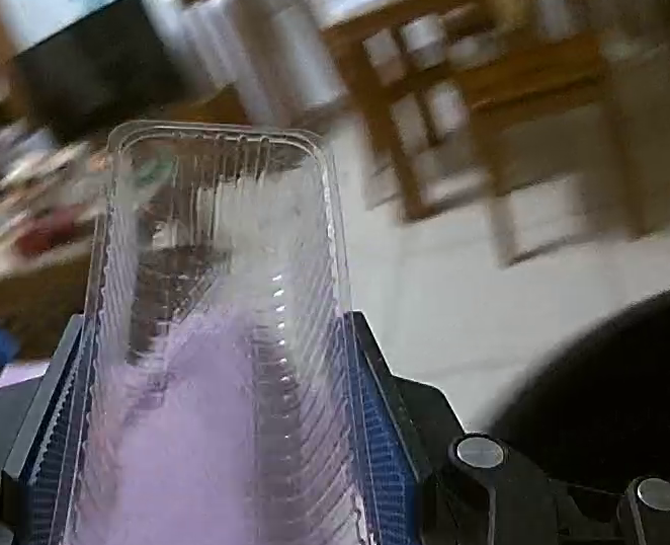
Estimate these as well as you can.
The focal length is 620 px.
Say the depth of point (557, 265). Roughly is fine. Write numbers in words. One hundred sixty-eight centimetres
Depth order question: does point (424, 353) come after point (629, 20) going away from the camera? Yes or no? No
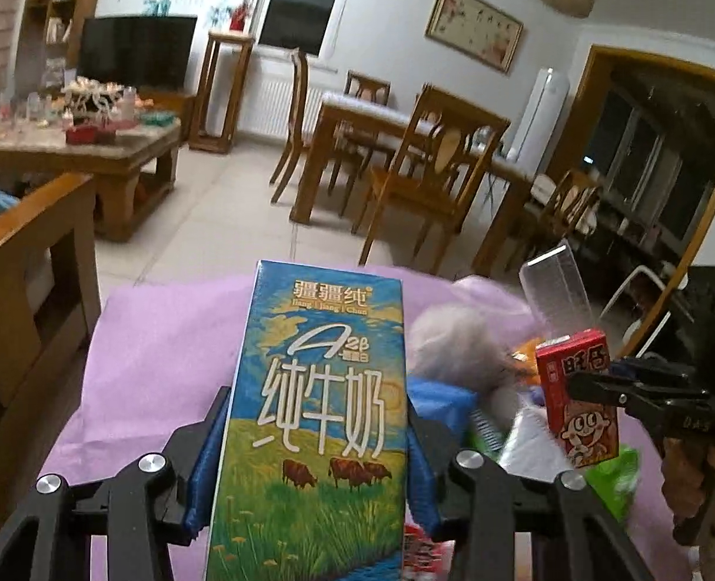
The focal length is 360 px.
Say the depth of the milk carton near (313, 458). Roughly is fine. Write numbers in words. Nine centimetres
Depth order question: does point (273, 388) come after point (240, 77) going away from the camera? Yes or no? No
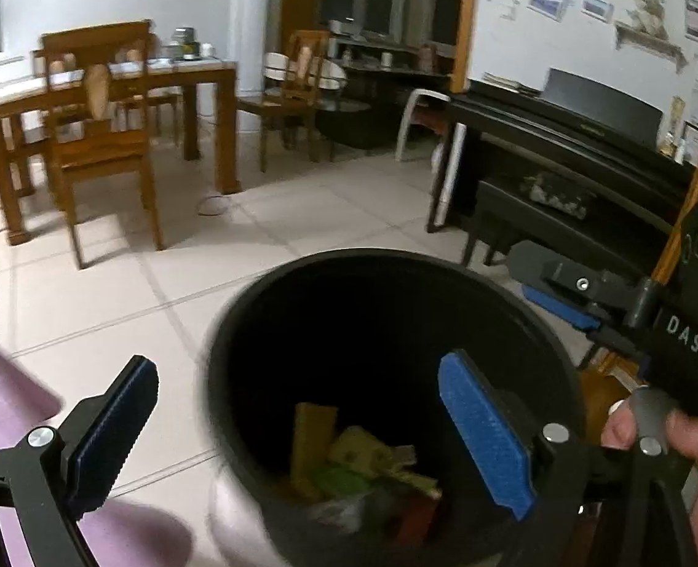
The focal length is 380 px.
Say the depth of the black round trash bin near (245, 337). Roughly is fine. Write numbers in words. Twenty-eight centimetres
Depth order question: does the black piano near (571, 158) come after point (397, 29) going away from the camera? Yes or no? No
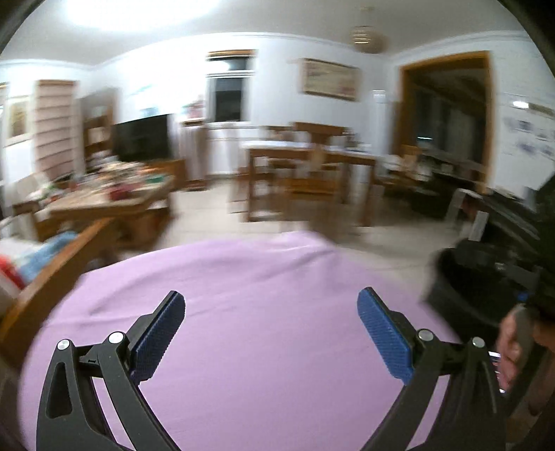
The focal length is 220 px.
Say the depth of the purple cloth near (255, 278). Roughly is fine. Write numbers in words. Thirty centimetres
Depth order question: does point (369, 100) come after point (371, 223) going away from the camera? Yes or no? Yes
